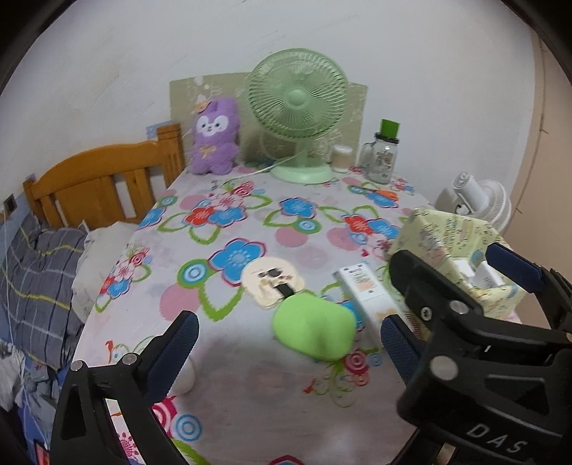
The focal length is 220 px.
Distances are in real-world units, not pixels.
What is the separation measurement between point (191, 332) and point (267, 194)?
40.9cm

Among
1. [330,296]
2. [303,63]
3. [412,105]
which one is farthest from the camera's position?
[412,105]

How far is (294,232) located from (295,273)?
0.331ft

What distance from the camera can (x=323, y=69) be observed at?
0.32m

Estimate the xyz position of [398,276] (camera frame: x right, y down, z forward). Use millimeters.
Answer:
(51, 12, 93)

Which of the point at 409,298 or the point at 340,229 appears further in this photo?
the point at 340,229

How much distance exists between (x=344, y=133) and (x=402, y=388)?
2.226 feet

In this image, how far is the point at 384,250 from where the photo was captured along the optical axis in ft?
1.14

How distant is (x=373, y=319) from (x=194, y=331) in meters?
0.19

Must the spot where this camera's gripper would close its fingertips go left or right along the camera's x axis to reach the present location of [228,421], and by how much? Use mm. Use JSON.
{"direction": "left", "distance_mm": 54}

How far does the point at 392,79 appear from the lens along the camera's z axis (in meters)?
0.48

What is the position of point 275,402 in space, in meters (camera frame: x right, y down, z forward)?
(-0.012, 0.141, 0.169)

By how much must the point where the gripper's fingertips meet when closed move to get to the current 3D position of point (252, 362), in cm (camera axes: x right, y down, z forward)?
(-3.6, 7.9, 6.9)

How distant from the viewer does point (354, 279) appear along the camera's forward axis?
0.878 feet

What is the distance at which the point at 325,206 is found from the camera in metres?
0.44

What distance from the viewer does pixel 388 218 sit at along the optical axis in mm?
429

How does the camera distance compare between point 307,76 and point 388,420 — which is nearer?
point 388,420

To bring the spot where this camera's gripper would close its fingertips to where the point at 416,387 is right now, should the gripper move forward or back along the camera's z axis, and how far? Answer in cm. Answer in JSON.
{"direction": "back", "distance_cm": 9.1}

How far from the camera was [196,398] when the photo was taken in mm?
161

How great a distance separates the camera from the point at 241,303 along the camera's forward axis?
0.25 metres

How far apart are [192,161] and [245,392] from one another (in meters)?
0.57

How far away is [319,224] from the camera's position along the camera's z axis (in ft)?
1.28

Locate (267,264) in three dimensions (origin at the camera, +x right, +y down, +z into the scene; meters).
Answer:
(-0.028, 0.020, 0.295)

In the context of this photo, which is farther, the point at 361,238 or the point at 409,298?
the point at 361,238

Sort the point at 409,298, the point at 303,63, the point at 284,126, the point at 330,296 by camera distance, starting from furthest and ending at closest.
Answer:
the point at 284,126 → the point at 303,63 → the point at 330,296 → the point at 409,298

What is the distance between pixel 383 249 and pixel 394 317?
0.28 m

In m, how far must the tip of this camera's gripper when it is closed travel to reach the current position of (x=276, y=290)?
0.13
